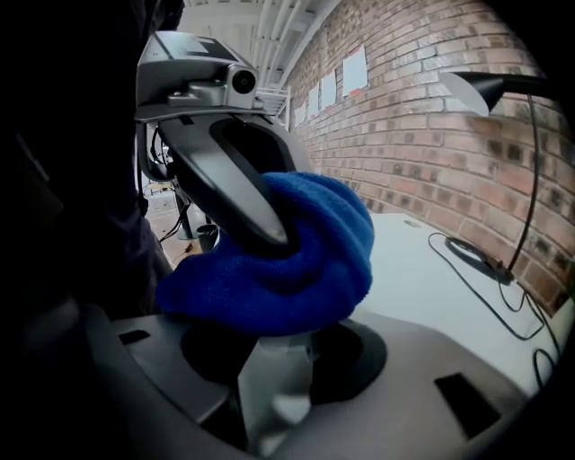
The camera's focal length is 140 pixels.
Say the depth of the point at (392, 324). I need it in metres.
Around 0.09 metres
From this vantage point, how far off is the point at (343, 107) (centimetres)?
Around 62 centimetres
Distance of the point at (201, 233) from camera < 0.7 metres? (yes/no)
No
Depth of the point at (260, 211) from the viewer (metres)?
Around 0.06 metres
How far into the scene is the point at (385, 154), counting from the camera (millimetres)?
Around 460 millimetres
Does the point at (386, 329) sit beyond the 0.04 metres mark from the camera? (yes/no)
Yes
